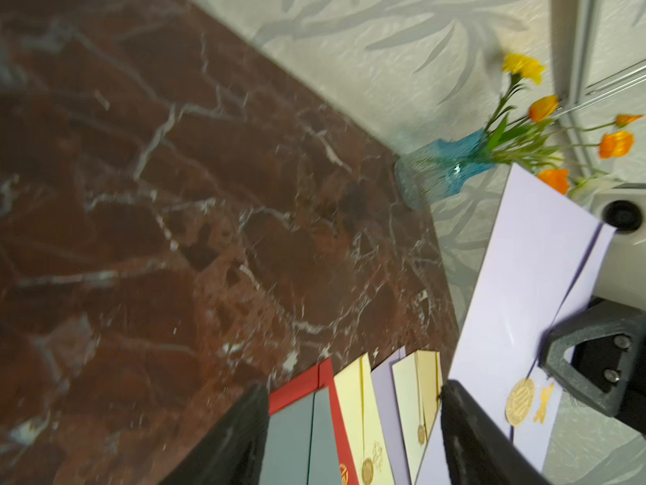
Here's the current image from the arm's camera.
the round gold seal at (521,396) alignment move from the tool axis:
right: 9.4 cm / down: 5.4 cm
sideways move to the red envelope at (317,378):
left: 4.1 cm
jaw tip to the purple envelope at (381,374) distance:
32.6 cm
forward gap from the fingertips along the gripper's axis to the round gold seal at (521,396):
3.7 cm
jaw tips to the red envelope at (317,378) forward along the gripper's pointing direction:
13.9 cm
